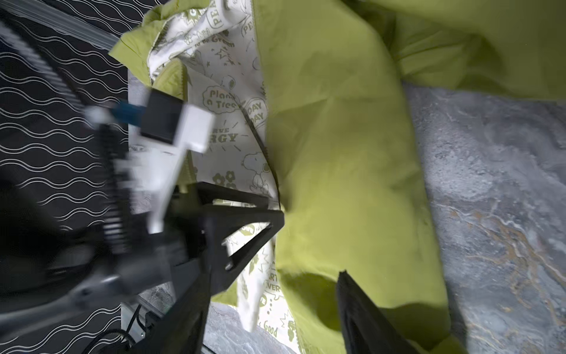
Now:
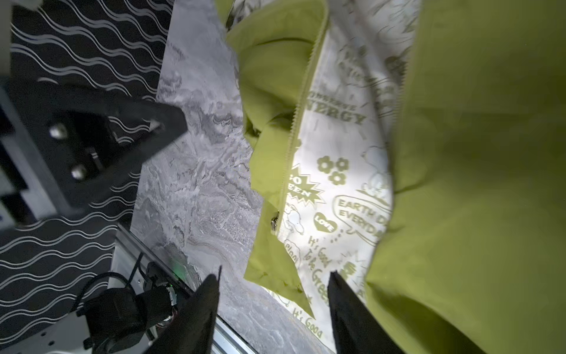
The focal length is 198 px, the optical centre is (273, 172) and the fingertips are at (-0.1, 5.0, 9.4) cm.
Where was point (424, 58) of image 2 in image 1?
[272, 74]
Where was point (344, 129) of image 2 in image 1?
[223, 148]
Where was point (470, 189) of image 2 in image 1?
[316, 166]
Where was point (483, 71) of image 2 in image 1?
[303, 73]
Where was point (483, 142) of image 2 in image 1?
[315, 126]
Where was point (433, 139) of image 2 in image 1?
[289, 134]
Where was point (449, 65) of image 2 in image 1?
[285, 74]
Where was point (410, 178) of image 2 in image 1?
[280, 171]
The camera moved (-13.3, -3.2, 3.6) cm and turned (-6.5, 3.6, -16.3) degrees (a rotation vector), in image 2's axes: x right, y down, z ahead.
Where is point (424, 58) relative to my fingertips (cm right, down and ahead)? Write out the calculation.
Same point in image 1: (272, 74)
Lens distortion: small
With the camera's turn undone = (272, 74) rotated by (6.5, -3.6, 16.3) degrees = (292, 47)
Parallax in x = 292 - 424 = -132 px
Pixels from centre = 292 - 273 = 19 px
Depth = (focal length * move right - pixels from centre * move ahead) / parallax = (198 * (-13.3) - 19 * 3.6) / (-132) = (-2633.4 - 68.4) / (-132) = -2701.8 / (-132) = 20.5 cm
Right of the camera ≈ 15.7 cm
Down from the camera ≈ -11.1 cm
From the fingertips = (right, down, depth) - fingertips = (15.7, -11.1, 20.5) - (-0.1, 5.0, 9.4) = (15.8, -16.1, 11.1) cm
Would closing now pinch that exact spot? no
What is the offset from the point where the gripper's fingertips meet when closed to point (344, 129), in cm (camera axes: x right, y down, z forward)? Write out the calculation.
Same point in image 1: (223, 148)
Lens distortion: small
With the camera's turn undone = (223, 148) rotated by (6.5, -3.6, 16.3) degrees = (221, 109)
Parallax in x = 221 - 344 = -123 px
Pixels from centre = 221 - 273 = -52 px
Depth = (focal length * move right - pixels from centre * move ahead) / parallax = (198 * (-13.3) - (-52) * 3.6) / (-123) = (-2633.4 - (-187.2)) / (-123) = -2446.2 / (-123) = 19.9 cm
Right of the camera ≈ 7.1 cm
Down from the camera ≈ -4.0 cm
From the fingertips = (right, down, depth) - fingertips = (7.1, -4.0, 19.9) - (-0.1, 5.0, 9.4) = (7.2, -9.0, 10.5) cm
Would closing now pinch that exact spot? no
